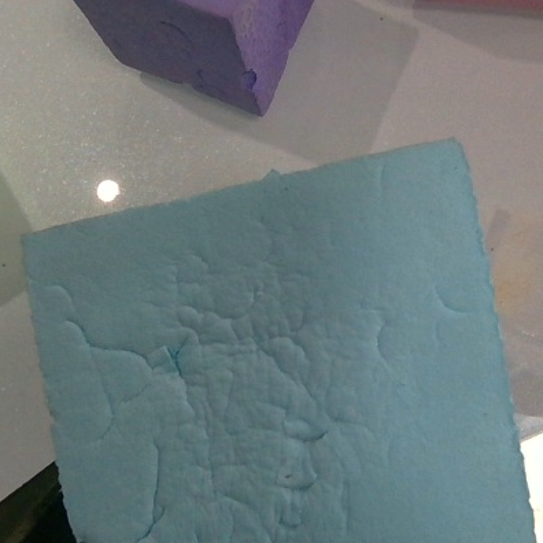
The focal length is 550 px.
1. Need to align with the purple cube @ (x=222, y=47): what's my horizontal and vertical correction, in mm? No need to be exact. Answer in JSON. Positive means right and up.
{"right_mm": -24, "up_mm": 63}
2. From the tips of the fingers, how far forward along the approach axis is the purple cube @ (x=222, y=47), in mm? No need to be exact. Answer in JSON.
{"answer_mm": 96}
